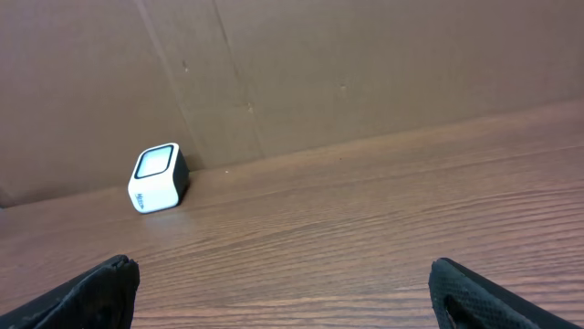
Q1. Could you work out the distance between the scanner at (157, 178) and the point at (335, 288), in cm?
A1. Around 38.8 centimetres.

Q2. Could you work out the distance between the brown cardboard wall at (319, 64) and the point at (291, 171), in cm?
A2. Around 20.9 centimetres.

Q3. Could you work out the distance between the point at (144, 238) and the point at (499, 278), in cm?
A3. Around 48.7 centimetres.

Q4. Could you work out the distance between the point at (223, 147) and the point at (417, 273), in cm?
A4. Around 48.5 centimetres.

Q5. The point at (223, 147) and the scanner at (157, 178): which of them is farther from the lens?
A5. That's the point at (223, 147).

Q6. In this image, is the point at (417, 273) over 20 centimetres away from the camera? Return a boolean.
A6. true

